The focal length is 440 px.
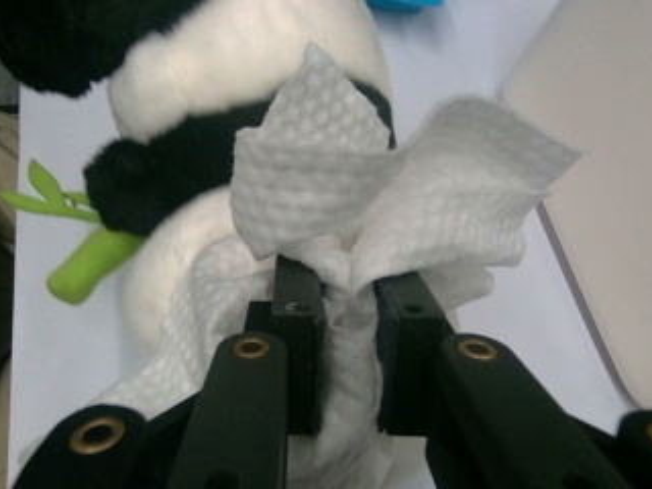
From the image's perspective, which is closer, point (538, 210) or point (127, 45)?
point (127, 45)

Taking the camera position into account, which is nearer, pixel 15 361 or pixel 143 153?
pixel 143 153

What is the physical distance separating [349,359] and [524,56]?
0.277m

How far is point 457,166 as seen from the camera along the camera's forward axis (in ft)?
0.313

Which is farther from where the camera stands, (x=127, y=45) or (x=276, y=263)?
(x=127, y=45)

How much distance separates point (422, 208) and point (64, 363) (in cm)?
19.5

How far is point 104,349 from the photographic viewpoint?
8.29 inches

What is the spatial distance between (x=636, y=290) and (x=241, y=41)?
22.4cm

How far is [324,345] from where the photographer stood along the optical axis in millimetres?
87

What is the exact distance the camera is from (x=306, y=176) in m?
0.087

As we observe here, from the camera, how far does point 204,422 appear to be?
54 millimetres

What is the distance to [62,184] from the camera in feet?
0.783

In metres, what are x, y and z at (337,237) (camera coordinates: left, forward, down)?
(-0.002, 0.094, -0.002)

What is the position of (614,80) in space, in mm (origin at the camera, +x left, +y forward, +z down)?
(-142, 228, -81)

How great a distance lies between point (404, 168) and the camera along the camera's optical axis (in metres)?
0.092

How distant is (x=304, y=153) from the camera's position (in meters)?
0.084

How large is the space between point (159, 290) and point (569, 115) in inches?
9.66

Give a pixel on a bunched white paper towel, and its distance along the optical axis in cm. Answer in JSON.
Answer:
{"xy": [392, 174], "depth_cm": 9.0}
